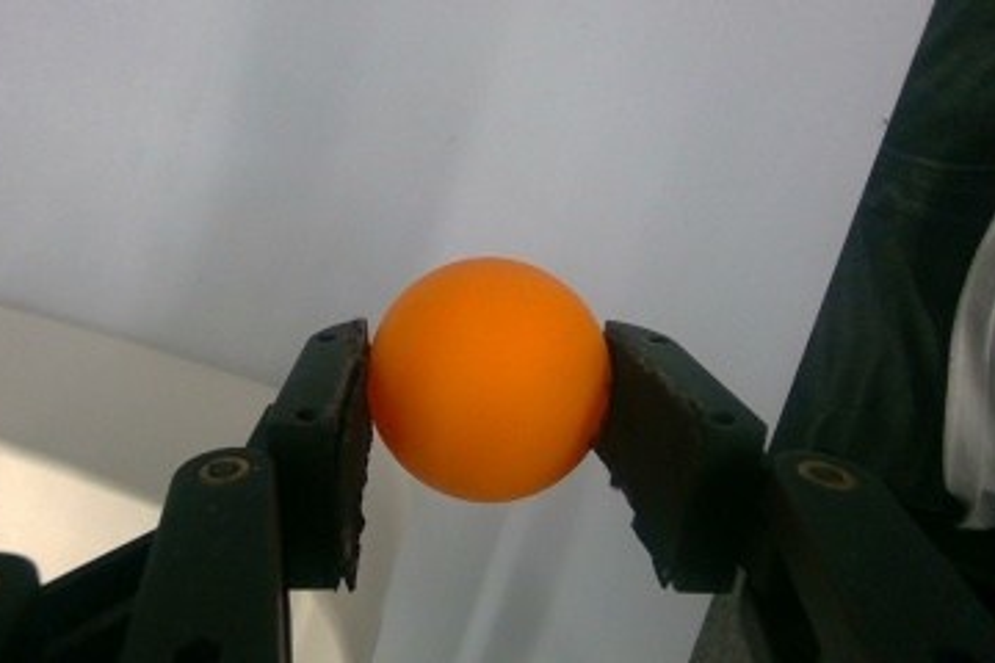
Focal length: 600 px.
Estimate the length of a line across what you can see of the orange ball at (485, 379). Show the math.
Actual size: about 3.4 cm
Opposite edges: (368, 379), (609, 379)
Size in the image = 609 - 368 = 241 px
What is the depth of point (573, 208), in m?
0.27
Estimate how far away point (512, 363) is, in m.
0.08
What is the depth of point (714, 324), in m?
0.26
